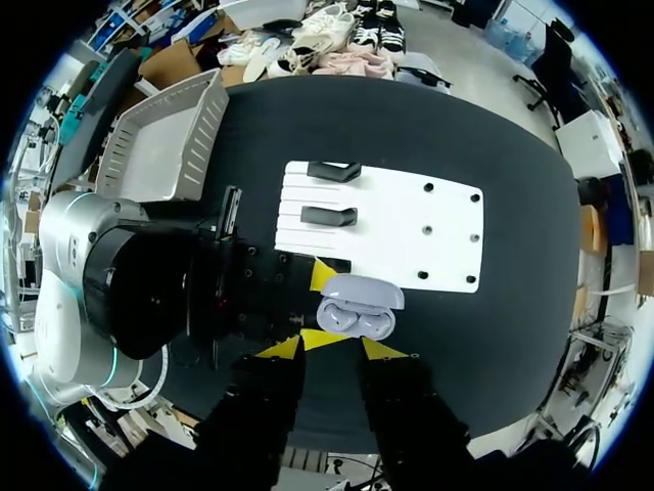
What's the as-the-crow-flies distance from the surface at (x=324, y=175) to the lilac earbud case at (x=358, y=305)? About 18.8 cm
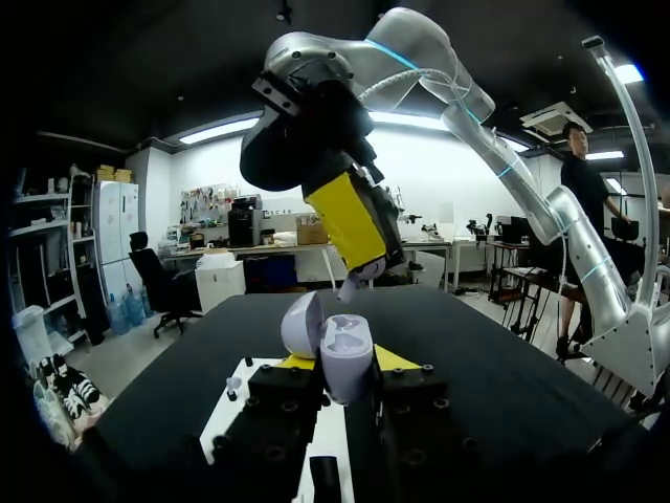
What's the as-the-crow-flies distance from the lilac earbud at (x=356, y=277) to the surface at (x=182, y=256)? About 316.7 cm
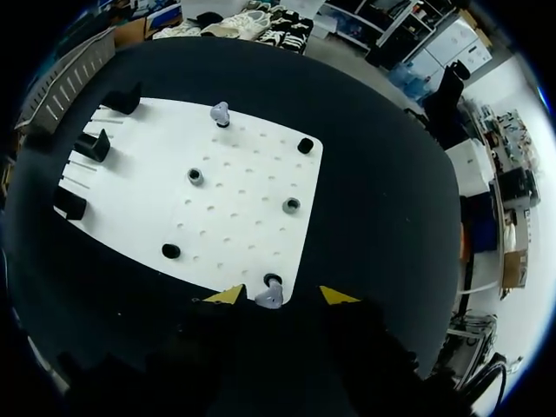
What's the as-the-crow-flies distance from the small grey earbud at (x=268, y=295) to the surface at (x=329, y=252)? About 7.8 cm
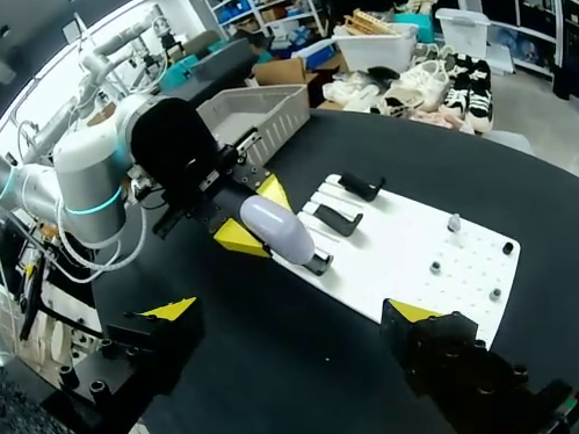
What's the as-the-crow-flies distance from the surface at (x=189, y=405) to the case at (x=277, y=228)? About 29.6 cm
